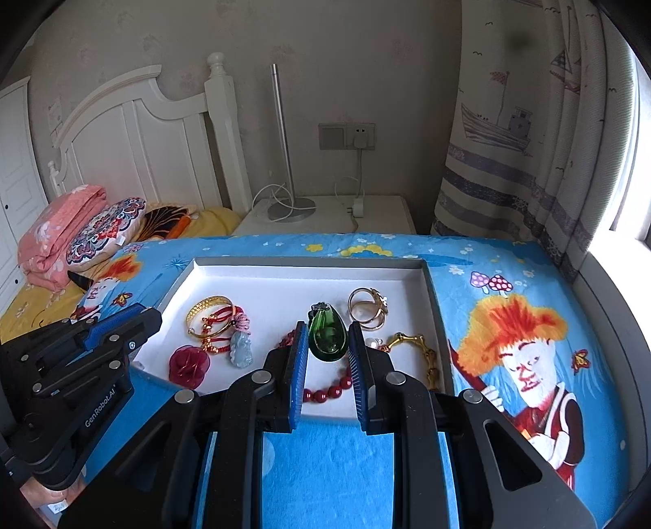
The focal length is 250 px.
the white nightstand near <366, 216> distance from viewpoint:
70.6 centimeters
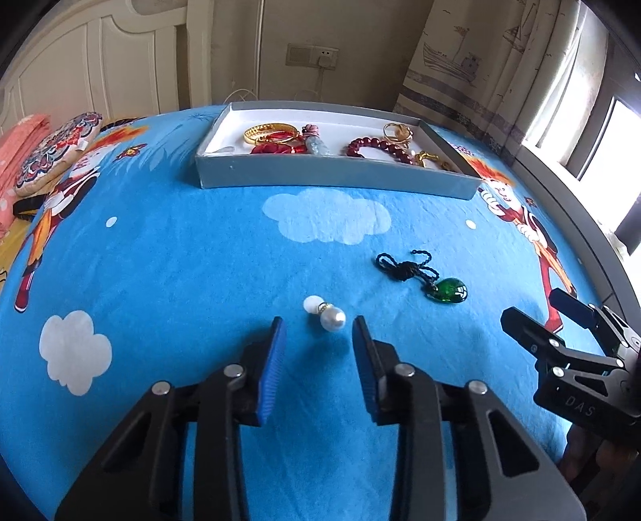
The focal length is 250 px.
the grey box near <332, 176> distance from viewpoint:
20.6 centimeters
